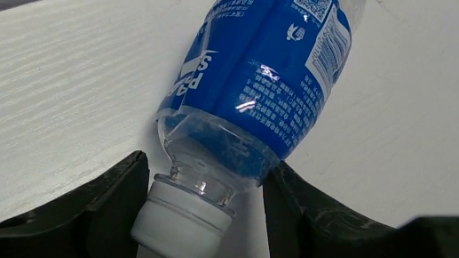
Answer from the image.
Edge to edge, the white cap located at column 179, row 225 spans 0.027 meters.
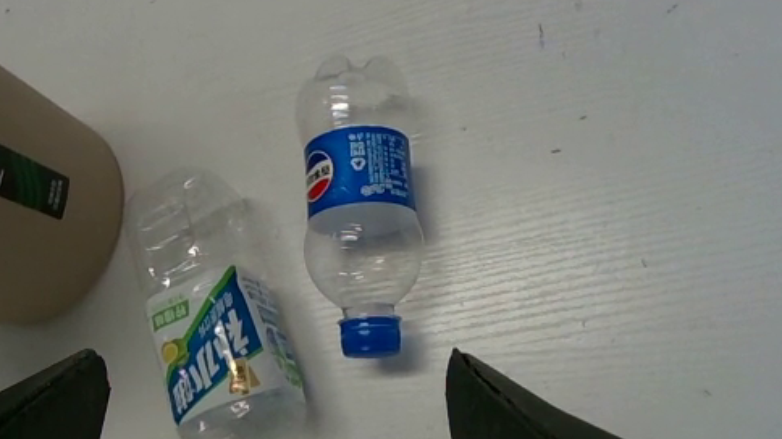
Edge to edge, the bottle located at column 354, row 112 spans 0.053 meters.
